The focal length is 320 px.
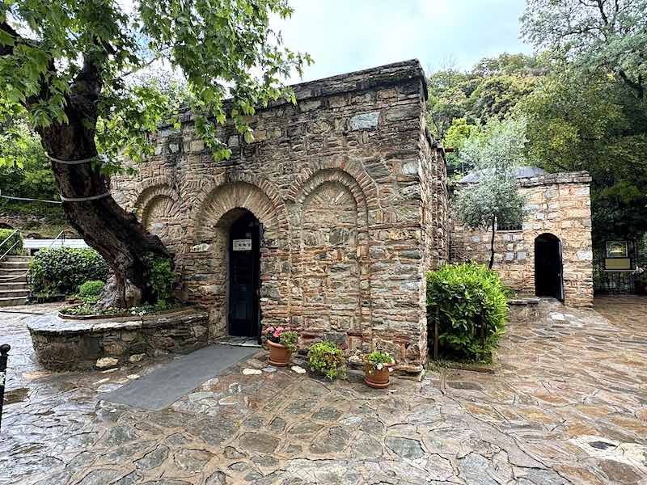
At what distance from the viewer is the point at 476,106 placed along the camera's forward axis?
23734 mm

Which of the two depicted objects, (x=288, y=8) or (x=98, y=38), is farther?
(x=288, y=8)

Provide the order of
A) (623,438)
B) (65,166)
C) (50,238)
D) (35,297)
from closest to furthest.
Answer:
(623,438), (65,166), (35,297), (50,238)

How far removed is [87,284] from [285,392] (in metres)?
5.70

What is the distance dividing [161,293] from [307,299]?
8.73 ft

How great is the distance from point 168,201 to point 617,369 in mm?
8188

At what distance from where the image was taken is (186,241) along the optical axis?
19.0 ft

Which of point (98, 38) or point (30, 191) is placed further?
point (30, 191)

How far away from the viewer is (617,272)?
43.5 feet

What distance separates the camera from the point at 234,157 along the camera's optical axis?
548cm

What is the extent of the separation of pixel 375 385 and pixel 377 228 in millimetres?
2079

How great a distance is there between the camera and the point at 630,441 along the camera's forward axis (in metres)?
2.97

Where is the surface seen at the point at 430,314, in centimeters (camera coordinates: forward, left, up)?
(508, -172, -116)

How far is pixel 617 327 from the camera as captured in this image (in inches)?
296

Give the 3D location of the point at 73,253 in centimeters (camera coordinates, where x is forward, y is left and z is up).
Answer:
(982, 776, -34)

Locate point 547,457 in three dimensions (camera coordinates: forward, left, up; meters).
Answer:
(2.71, -1.92, -1.84)

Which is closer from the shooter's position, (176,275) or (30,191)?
(176,275)

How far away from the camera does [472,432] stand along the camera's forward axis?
10.1ft

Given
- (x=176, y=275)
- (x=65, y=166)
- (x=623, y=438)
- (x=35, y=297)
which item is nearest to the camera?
(x=623, y=438)

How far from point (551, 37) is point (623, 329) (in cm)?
1280

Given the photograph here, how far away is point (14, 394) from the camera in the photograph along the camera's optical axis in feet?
12.3

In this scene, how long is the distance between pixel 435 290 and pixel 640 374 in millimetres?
3109

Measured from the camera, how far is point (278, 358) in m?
4.65
